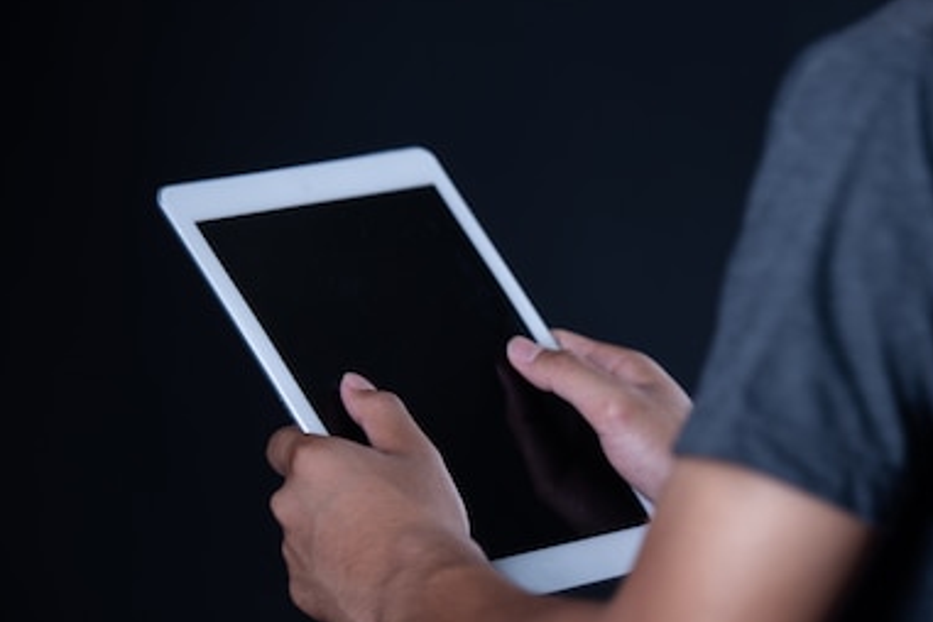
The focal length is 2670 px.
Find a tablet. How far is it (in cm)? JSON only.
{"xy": [415, 344], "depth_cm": 107.8}
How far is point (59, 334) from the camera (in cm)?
123.3
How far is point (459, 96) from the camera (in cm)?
133.9
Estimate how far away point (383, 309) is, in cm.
108.4
